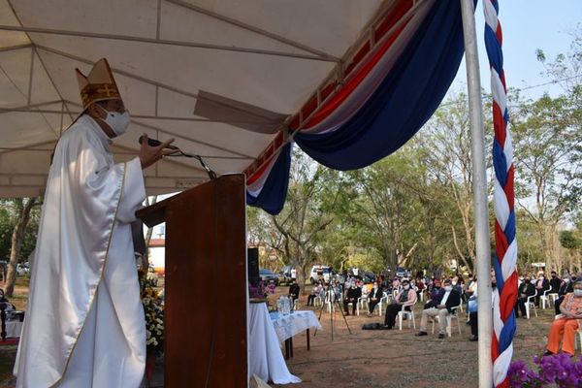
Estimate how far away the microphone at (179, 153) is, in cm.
201.4
